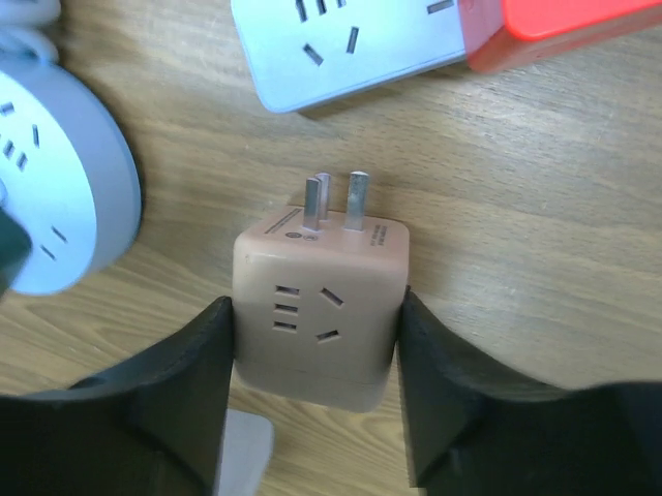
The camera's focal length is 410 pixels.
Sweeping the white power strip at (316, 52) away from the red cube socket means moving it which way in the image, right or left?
left

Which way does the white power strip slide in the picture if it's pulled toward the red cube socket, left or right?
right

